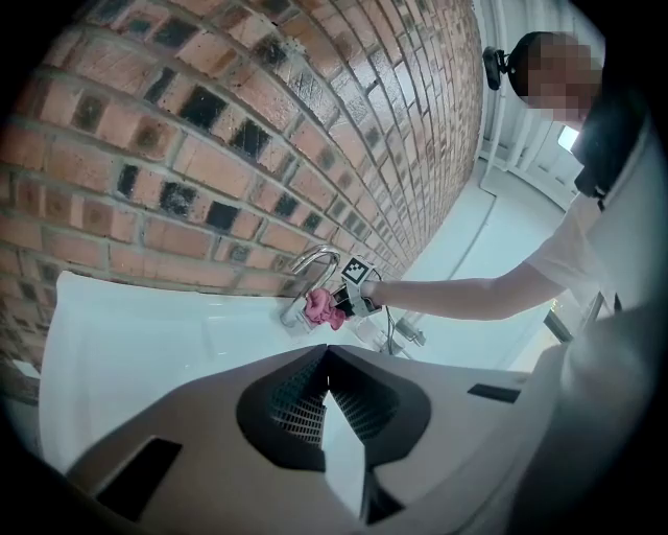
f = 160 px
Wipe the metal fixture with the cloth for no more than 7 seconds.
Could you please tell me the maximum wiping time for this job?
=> 7 seconds
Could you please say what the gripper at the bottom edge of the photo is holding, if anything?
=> Nothing
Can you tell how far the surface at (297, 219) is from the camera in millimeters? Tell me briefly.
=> Roughly 321 mm.
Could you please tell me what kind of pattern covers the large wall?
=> A brick pattern
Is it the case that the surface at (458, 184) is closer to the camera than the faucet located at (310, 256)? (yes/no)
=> no
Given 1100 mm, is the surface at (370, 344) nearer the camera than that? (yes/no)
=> yes
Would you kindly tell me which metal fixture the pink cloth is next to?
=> The curved chrome spout
